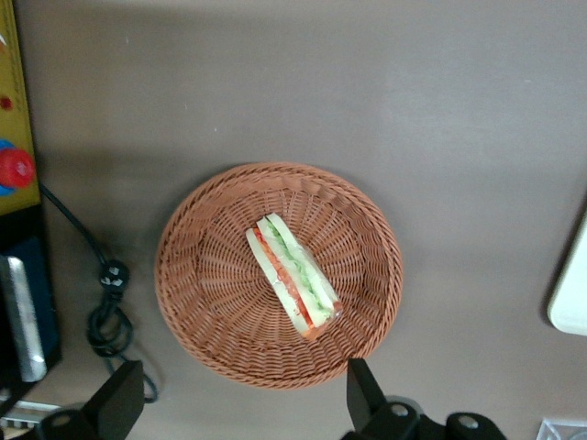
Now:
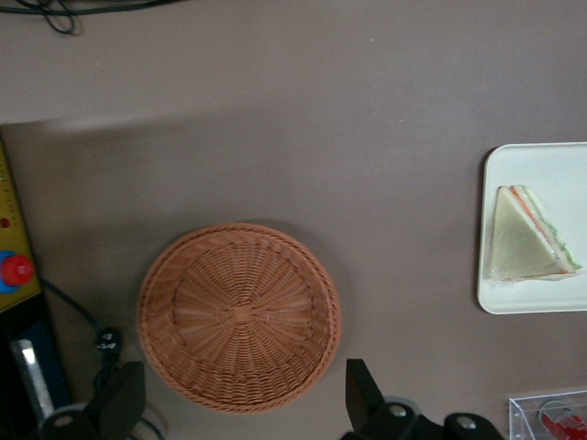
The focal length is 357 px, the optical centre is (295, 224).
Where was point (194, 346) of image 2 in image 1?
[214, 301]
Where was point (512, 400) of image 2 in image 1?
[546, 422]
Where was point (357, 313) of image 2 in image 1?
[408, 300]
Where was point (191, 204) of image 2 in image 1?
[245, 131]
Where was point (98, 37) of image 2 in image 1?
out of view
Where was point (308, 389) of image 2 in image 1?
[340, 374]
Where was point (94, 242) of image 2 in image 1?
[116, 154]
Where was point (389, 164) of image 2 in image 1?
[496, 133]
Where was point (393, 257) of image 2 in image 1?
[467, 244]
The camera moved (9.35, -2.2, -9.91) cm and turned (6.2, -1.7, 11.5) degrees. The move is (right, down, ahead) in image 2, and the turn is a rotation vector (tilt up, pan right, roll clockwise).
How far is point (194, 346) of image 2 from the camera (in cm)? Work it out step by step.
In image 1: (214, 301)
Lens distortion: small
Corrected for the turn = (214, 301) rotated by (-6.2, 1.7, -11.5) degrees = (244, 356)
Disparity in x = 244 - 194 = 50 px
Pixels from centre = 244 - 295 = -51 px
Depth = (focal length * move right - pixels from centre * move ahead) / disparity = (357 * 9.35 - (-51) * (-9.91)) / 50 = (3337.95 - 505.41) / 50 = 2832.54 / 50 = 56.7 cm
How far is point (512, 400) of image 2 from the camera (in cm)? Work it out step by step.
In image 1: (546, 422)
Lens distortion: small
Corrected for the turn = (546, 422) rotated by (-6.2, 1.7, -11.5) degrees = (620, 420)
Disparity in x = 620 - 512 = 108 px
Pixels from centre = 620 - 295 = 325 px
Depth = (focal length * move right - pixels from centre * move ahead) / disparity = (357 * 9.35 - 325 * (-9.91)) / 108 = (3337.95 - (-3220.75)) / 108 = 6558.7 / 108 = 60.7 cm
